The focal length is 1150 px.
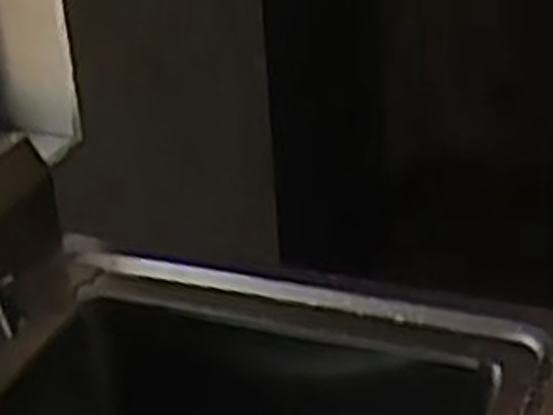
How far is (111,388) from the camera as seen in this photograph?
1216 mm

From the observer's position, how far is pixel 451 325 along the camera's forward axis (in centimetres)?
104.8

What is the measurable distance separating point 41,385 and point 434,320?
1.354 feet

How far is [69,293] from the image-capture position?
121.1cm

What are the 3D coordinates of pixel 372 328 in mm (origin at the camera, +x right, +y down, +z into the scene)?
(89, 112, 1069)

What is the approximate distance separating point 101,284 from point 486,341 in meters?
0.39

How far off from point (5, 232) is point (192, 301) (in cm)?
20.3

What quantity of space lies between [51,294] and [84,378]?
0.09 meters

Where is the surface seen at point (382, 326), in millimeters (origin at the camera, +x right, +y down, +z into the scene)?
(99, 111, 1072)

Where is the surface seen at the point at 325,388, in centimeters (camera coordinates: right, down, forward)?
(5.2, 19.3, 123.1)

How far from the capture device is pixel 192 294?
3.714ft

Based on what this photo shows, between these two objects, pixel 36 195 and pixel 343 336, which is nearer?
pixel 343 336

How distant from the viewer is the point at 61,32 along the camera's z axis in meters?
1.28

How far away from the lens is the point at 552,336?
100.9 centimetres

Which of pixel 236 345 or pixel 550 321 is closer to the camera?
pixel 550 321

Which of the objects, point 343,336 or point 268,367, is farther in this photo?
point 268,367

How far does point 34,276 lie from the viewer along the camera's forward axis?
1188mm

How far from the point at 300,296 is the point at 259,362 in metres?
0.13

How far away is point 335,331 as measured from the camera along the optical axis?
1.07m

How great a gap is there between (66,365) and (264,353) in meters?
0.20

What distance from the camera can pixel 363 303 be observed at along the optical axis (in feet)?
3.55
